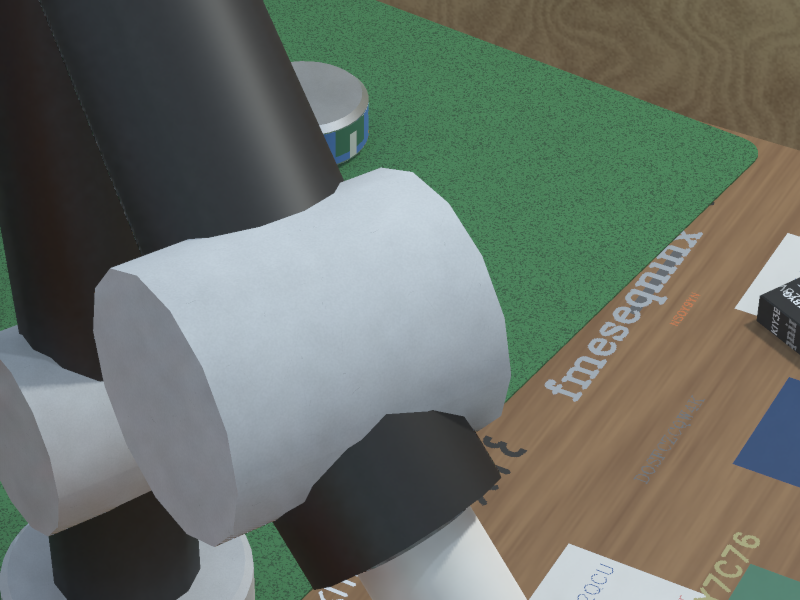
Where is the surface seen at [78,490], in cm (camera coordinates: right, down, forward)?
(-14.5, 8.6, 107.3)

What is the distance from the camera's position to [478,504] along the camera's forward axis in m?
1.280

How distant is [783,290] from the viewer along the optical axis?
139.5cm

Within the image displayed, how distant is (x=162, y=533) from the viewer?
1.138 metres

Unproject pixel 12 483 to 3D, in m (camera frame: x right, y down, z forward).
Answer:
(-0.184, 0.087, 1.124)

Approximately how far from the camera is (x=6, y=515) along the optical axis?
1.269 meters

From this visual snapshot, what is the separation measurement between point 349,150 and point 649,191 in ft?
0.634

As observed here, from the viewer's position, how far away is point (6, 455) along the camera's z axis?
1.117 metres

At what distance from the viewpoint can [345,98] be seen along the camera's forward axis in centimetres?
152.4

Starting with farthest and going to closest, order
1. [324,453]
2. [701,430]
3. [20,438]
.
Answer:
[701,430] → [20,438] → [324,453]

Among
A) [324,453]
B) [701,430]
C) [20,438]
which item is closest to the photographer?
[324,453]

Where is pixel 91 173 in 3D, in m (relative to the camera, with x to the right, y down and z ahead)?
(-0.132, -0.054, 1.019)

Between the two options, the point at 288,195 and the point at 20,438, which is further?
the point at 20,438

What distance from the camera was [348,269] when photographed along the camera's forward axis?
0.760 m

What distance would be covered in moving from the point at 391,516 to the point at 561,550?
50.3cm

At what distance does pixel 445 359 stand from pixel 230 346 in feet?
0.247

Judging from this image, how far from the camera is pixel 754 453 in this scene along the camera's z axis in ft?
4.309

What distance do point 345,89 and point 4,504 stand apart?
398 mm

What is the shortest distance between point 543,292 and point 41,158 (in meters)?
0.479

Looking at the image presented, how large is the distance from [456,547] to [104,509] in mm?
360

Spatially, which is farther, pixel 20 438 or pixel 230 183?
pixel 20 438

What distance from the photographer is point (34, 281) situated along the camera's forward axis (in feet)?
3.453

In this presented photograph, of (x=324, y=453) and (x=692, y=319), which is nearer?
(x=324, y=453)
